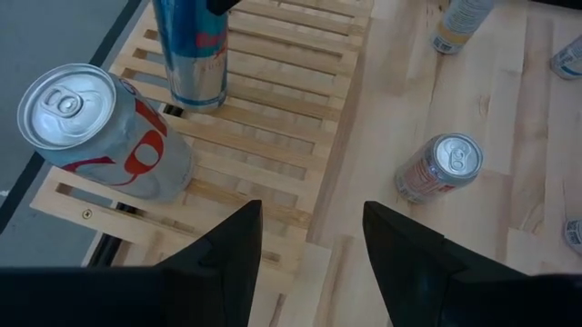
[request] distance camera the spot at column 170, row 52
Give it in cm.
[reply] 22.4 cm
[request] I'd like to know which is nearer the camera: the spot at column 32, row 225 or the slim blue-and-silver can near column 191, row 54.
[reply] The slim blue-and-silver can near column 191, row 54
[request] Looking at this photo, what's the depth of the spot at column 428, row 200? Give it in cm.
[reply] 40.6 cm
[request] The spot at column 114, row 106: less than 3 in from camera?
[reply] No
